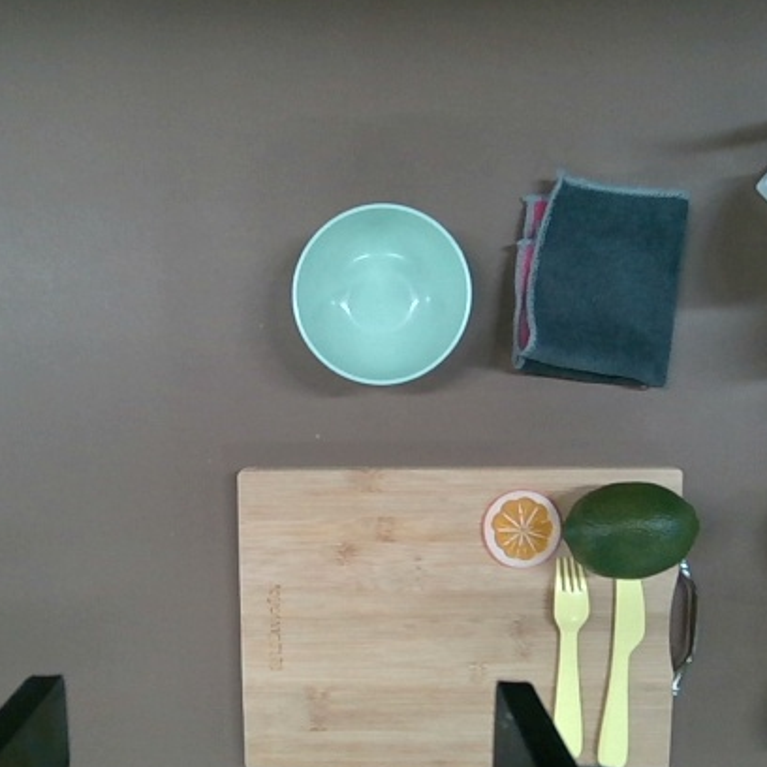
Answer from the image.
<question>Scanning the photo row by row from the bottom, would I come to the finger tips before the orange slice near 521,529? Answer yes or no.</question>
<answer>Yes.</answer>
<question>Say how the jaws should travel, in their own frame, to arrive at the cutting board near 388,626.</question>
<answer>You'd move 2.1 inches right, 5.1 inches down and 14.7 inches forward.</answer>
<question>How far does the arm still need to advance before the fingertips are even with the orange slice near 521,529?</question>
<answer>14.4 inches ahead.</answer>
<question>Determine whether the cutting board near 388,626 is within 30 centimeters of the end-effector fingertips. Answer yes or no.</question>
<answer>no</answer>
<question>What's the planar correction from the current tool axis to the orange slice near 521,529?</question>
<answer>To center the orange slice near 521,529 on the tool axis, the gripper moves 5.9 inches right and 2.1 inches down.</answer>
